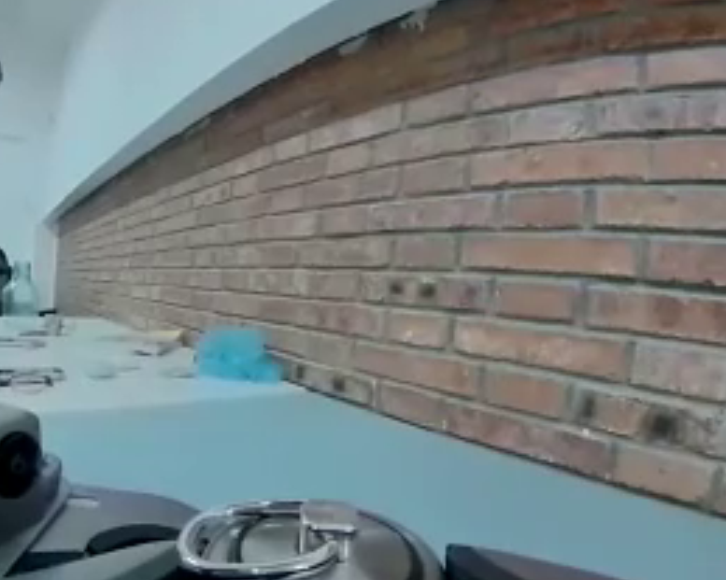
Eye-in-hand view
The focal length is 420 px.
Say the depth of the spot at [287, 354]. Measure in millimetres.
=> 814 millimetres
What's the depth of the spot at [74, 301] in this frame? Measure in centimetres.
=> 238.0 centimetres
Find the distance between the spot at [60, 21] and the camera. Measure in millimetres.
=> 2754 millimetres
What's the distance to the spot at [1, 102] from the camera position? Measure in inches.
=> 106.6 inches
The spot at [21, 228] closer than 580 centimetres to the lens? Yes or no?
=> Yes
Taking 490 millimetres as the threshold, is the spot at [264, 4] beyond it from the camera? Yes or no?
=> Yes
